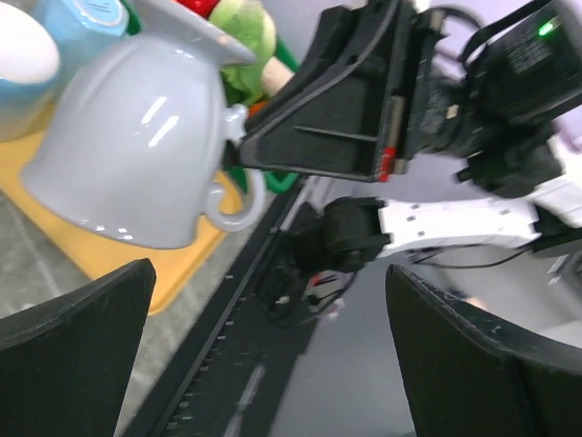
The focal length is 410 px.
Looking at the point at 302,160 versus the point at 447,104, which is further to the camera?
the point at 447,104

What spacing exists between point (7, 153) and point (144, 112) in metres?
0.273

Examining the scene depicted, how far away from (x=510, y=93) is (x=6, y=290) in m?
0.403

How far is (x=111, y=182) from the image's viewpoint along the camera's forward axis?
0.583 ft

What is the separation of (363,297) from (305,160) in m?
0.514

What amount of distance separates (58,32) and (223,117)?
0.247 metres

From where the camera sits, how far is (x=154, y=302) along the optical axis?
0.421 m

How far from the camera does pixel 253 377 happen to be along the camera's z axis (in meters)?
0.478

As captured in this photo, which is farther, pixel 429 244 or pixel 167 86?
pixel 429 244

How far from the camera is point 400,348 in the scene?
128 millimetres

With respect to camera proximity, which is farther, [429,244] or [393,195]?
[393,195]

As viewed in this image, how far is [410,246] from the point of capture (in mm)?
512

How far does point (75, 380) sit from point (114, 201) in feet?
0.326

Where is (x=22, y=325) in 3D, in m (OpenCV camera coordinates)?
(-0.057, 0.023, 0.085)

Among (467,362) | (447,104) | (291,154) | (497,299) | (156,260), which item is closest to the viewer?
(467,362)

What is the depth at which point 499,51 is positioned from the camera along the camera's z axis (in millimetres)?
252

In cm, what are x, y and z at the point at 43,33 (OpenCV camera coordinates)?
(-20.5, -15.4, 33.6)

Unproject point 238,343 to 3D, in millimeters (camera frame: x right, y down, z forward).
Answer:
(-62, 147, 481)

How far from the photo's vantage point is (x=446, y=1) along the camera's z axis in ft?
1.924

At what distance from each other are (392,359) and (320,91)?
0.587 meters

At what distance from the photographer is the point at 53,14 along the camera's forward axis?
13.52 inches

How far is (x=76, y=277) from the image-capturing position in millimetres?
378

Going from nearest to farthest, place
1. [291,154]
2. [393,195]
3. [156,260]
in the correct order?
[291,154] < [156,260] < [393,195]
